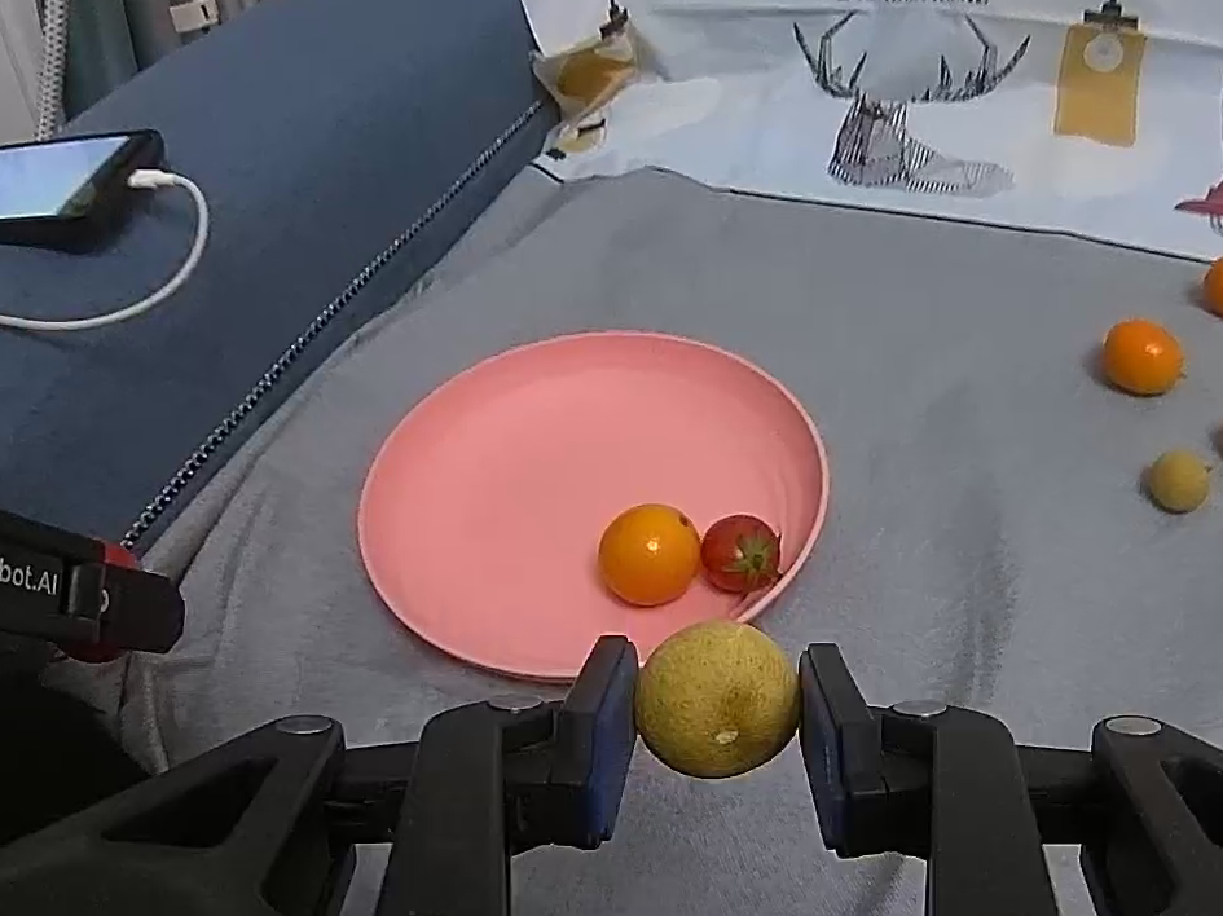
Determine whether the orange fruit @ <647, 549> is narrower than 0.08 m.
yes
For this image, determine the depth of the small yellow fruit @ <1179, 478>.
0.390 m
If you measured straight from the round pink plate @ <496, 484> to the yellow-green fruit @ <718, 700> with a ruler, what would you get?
0.316 m
